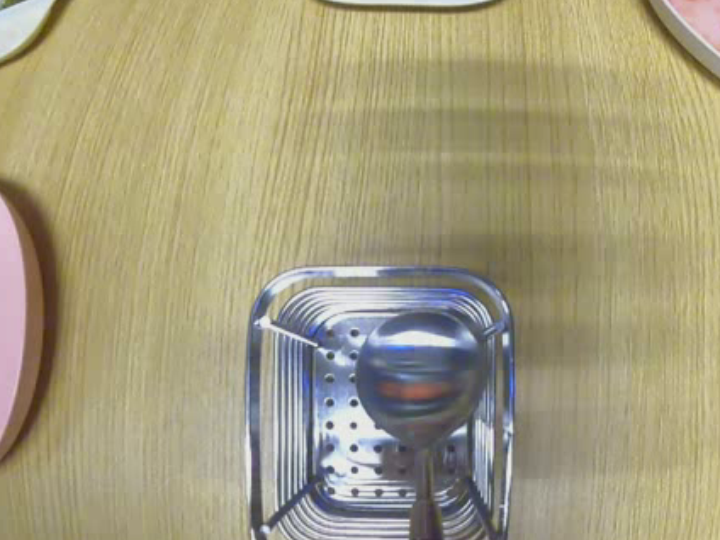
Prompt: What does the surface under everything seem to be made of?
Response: It seems to be wood, or something with a wood-grain finish.

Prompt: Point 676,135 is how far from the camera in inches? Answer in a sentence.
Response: That's 10.7 in.

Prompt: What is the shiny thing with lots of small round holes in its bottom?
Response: It looks like a metal basket or drainer.

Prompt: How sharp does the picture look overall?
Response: Somewhat soft and grainy

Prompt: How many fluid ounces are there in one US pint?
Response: 16 fluid ounces

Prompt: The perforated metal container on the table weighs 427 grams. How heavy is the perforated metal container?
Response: 427 grams

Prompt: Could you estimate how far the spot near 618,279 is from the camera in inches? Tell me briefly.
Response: 9.9 in, roughly.

